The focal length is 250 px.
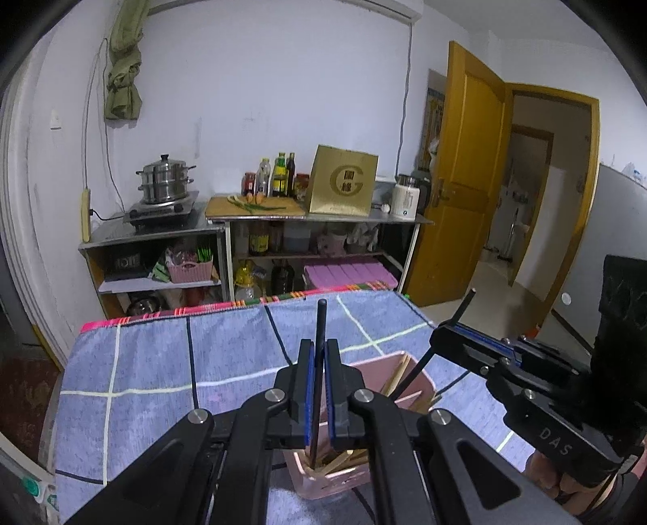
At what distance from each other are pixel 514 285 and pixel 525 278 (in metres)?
0.187

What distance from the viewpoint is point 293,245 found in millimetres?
1473

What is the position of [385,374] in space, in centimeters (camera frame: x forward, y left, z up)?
(26.3, -7.3, -10.4)

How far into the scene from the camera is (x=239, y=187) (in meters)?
1.324

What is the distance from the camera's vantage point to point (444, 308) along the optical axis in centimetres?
184.6

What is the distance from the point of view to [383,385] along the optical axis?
27.0 cm

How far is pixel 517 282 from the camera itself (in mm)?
2435

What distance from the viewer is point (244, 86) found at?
101.3 centimetres

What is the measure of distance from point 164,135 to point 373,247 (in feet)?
4.919

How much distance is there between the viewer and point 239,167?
1.262 metres

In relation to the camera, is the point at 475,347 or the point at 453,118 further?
the point at 453,118

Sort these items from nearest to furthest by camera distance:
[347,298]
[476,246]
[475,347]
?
[475,347], [347,298], [476,246]

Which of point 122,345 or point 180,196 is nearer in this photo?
point 122,345

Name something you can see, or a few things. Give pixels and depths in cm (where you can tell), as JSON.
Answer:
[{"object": "black chopstick", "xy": [322, 319]}, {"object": "open yellow door", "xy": [465, 182], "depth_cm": 134.5}, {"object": "blue checked cloth", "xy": [162, 364], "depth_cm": 34.0}, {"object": "pink utensil box", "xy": [409, 378]}]

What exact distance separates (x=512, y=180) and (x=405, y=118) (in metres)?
2.691

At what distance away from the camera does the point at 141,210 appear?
840 millimetres

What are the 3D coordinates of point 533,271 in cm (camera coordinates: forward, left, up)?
(215.5, -254.7, 12.8)

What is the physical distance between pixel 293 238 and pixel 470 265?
58.94 inches
